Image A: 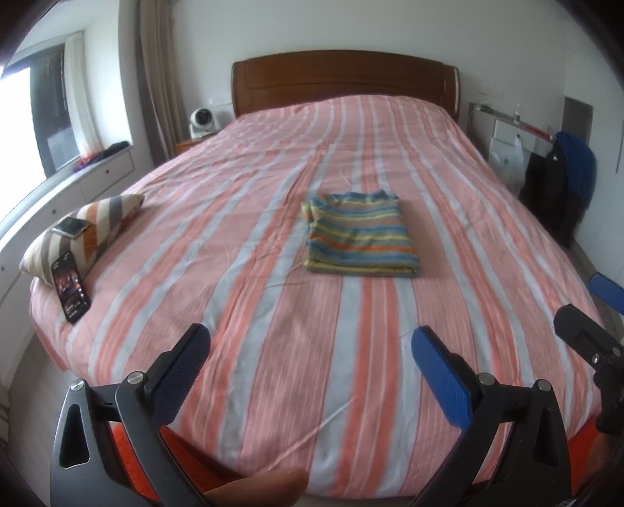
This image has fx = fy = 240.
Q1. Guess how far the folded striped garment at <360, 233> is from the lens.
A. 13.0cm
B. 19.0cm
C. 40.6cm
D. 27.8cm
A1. C.

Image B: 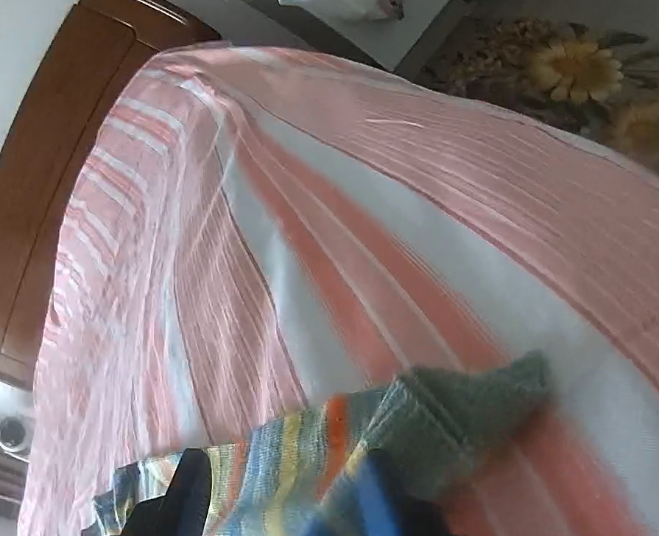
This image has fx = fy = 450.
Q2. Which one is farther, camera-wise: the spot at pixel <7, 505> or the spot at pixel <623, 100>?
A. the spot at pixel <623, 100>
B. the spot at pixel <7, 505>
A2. B.

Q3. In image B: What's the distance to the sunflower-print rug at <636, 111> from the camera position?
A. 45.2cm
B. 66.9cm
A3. B.

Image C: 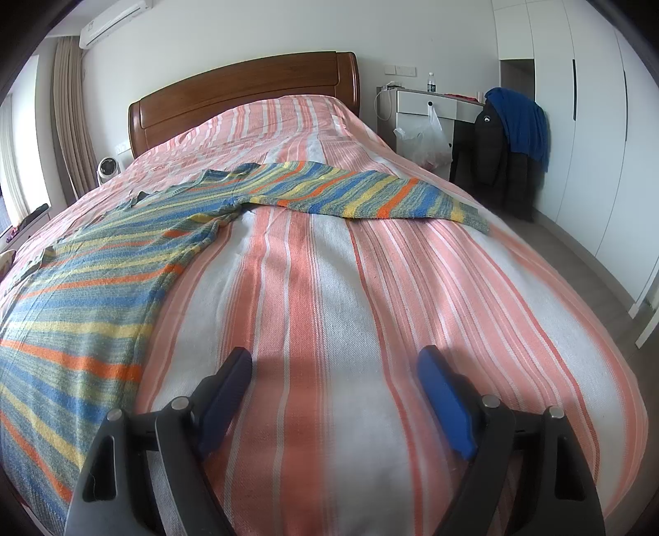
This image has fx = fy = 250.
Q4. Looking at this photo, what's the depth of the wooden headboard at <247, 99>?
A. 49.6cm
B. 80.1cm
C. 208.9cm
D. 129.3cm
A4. D.

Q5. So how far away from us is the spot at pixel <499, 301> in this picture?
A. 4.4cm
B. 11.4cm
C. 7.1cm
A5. B.

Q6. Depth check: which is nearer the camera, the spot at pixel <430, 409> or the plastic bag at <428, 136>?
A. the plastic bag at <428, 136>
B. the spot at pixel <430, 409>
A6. B.

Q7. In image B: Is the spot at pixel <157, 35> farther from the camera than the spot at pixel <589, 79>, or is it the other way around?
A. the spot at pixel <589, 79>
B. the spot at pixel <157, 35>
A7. B.

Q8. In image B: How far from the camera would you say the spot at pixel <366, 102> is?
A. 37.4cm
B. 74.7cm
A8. A.

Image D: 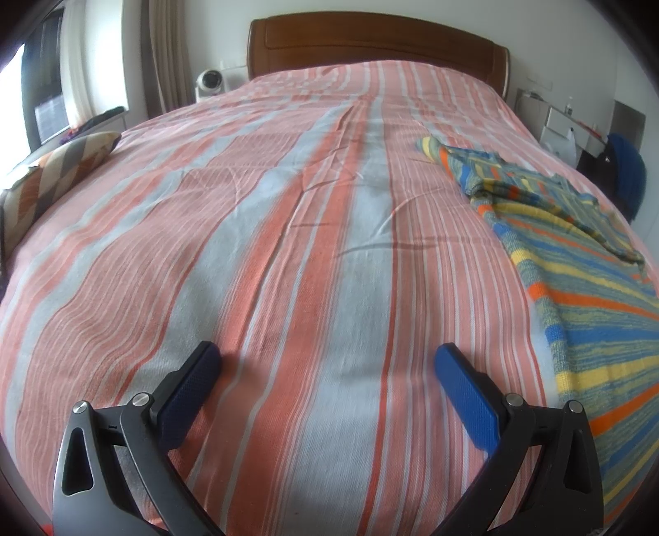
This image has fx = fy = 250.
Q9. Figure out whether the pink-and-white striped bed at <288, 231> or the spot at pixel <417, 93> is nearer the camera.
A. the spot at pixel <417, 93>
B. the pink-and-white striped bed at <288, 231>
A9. B.

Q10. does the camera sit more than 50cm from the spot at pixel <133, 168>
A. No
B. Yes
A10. A.

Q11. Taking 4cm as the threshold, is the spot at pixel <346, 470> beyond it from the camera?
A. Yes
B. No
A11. A.

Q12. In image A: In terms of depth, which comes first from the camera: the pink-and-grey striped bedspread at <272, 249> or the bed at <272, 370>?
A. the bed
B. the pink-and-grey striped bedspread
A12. A.

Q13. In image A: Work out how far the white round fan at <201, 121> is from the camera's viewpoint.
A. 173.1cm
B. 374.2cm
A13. A.

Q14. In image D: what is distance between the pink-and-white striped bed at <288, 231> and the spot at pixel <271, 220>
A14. 1.6cm

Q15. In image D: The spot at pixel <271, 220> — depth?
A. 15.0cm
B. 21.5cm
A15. A.

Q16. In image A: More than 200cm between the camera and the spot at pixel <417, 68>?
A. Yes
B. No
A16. B.

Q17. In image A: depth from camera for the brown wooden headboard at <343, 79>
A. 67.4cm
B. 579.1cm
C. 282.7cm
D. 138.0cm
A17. D.

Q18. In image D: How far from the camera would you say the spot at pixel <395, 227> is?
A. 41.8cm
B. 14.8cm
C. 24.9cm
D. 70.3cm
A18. B.

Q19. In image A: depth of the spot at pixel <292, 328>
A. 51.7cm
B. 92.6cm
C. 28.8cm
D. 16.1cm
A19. C.

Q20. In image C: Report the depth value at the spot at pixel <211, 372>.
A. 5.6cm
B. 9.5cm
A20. B.

